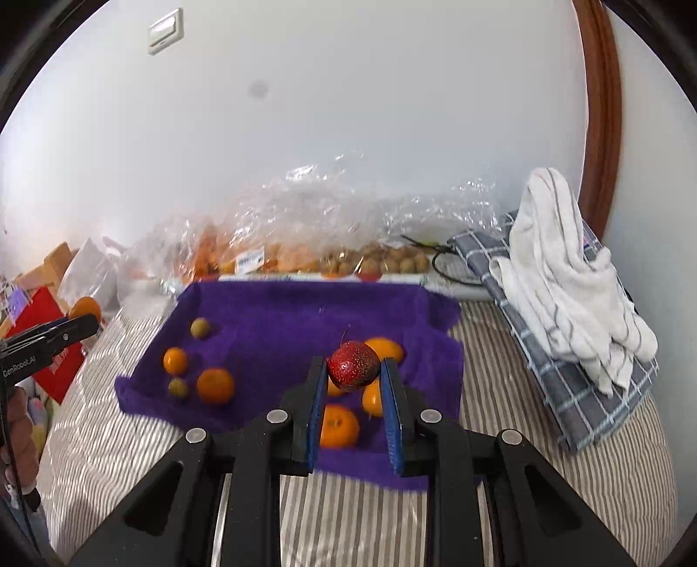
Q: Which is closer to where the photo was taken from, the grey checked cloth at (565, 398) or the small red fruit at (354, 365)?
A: the small red fruit
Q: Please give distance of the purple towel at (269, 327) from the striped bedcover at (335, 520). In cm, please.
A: around 23.4 centimetres
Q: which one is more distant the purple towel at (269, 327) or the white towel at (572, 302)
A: the purple towel
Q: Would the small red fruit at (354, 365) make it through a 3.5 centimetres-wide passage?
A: yes
